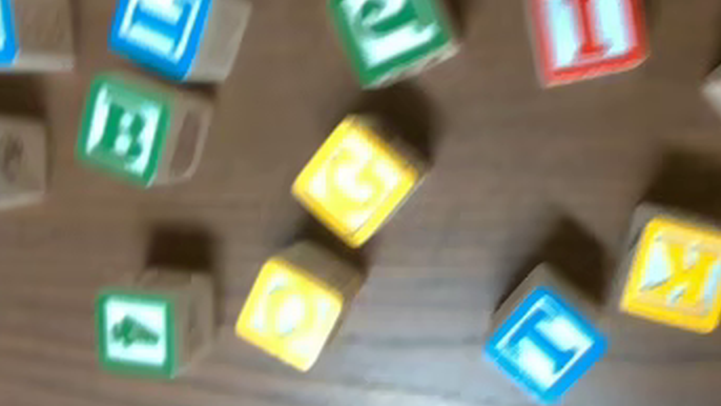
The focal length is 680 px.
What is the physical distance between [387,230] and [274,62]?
73mm

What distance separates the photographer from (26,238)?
0.29 metres

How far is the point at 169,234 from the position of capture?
0.910 feet

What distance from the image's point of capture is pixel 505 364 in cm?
21.7

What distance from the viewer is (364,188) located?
8.72 inches

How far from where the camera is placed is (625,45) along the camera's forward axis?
0.632 ft

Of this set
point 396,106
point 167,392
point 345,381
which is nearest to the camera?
point 396,106

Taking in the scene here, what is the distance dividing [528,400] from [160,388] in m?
0.15

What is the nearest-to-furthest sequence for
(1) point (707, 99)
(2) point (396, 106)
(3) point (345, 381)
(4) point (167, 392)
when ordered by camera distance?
(1) point (707, 99), (2) point (396, 106), (3) point (345, 381), (4) point (167, 392)

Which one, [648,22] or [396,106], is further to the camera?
[396,106]

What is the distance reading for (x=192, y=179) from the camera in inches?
10.66

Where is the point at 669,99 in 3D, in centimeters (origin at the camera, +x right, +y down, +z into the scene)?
(10.4, -3.5, 21.8)

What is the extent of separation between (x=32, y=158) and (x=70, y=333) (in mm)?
73

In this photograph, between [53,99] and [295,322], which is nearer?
[295,322]

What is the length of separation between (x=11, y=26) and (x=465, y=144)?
0.16m

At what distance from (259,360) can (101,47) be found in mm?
133

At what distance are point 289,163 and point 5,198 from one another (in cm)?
10.4

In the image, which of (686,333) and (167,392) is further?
(167,392)

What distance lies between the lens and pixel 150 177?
0.24 m

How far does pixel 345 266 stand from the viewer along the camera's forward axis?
0.26m

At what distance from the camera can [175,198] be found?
0.900ft

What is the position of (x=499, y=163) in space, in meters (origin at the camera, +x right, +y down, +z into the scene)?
(0.049, -0.014, 0.237)

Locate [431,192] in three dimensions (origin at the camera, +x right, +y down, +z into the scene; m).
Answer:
(0.026, -0.004, 0.246)
